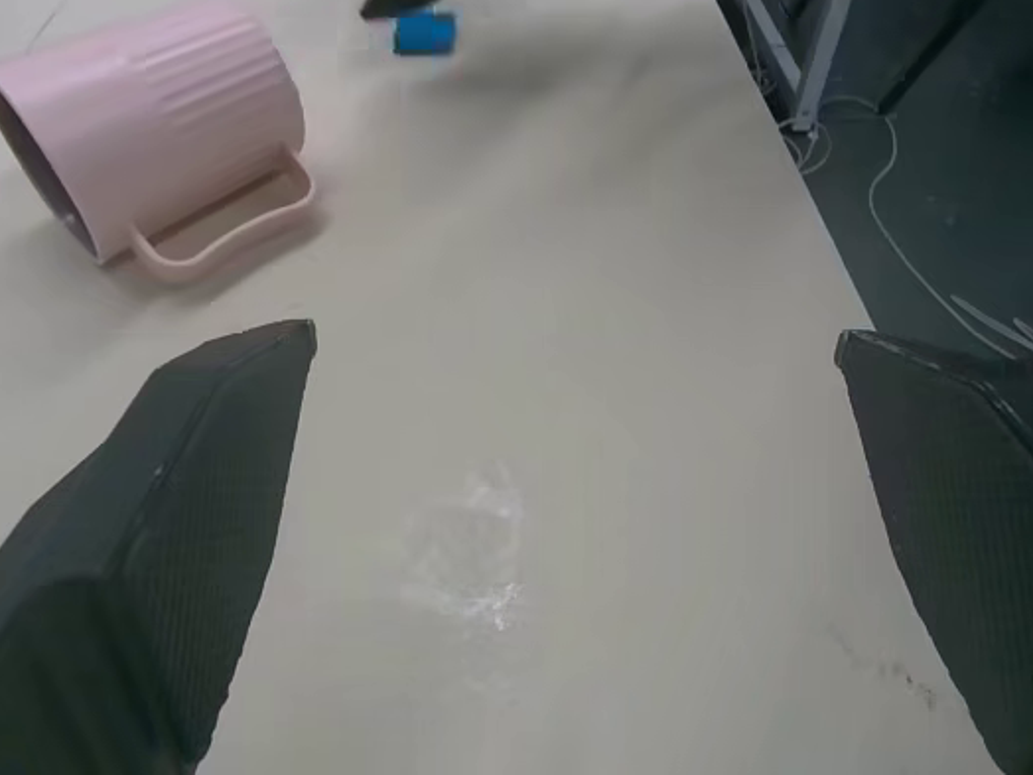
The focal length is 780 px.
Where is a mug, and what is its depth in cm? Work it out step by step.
Location: (142, 123)
Opposite edges: (118, 27), (196, 277)
Apparent size = √((196 - 118)² + (277 - 27)²) = 262 px
True size ≈ 9.9 cm
Depth = focal length × true size / apparent size = 780 × 9.9 / 262 = 29.5 cm
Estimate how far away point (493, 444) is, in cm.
25.0
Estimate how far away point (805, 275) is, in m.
0.299
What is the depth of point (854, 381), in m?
0.099
